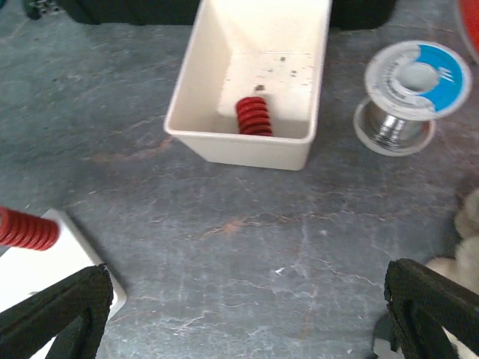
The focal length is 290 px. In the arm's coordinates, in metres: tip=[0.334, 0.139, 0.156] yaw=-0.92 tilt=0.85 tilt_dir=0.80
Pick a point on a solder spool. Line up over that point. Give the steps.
Solder spool: at (409, 83)
Where the gripper would land: (274, 286)
Offset right in the image ≈ 0.105 m
Offset up in the image ≈ 0.129 m
Image right, in the arm's axes = (cos(yaw), sin(yaw)) = (cos(-0.92), sin(-0.92)) = (0.606, -0.796)
Image up, in the arm's axes = (-sin(yaw), cos(yaw)) = (0.796, 0.606)
Move = offset right × image right + offset up × image up = 0.105 × (0.606, -0.796) + 0.129 × (0.796, 0.606) = (0.166, -0.005) m
Goal = tip + move = (0.334, 0.139) + (0.166, -0.005) = (0.500, 0.134) m
Length of the move = √(0.166² + (-0.005)²) = 0.166 m
Lined up before the move (within 0.02 m)? 0.166 ≥ 0.02, so no
